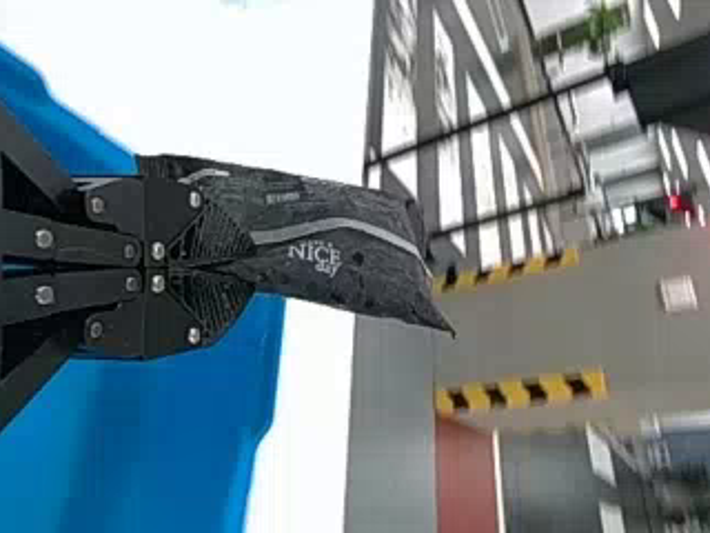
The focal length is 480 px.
How far apart, point to point, are pixel x=469, y=498 and pixel x=471, y=87? Use feet. ~11.7 ft
Is pixel x=498, y=385 less than 14 ft out from the lens? Return a boolean. true
Estimate the distance between the camera and pixel x=444, y=454. Use feet. ~7.8 ft
Is pixel x=469, y=498 in excess of 20 ft from the lens? Return a boolean. false
Where along the depth axis is pixel x=433, y=400, counting from the camera? Use feet. ~7.7 ft
Which one is deeper in the image, pixel x=471, y=87 or pixel x=203, y=125? pixel x=471, y=87
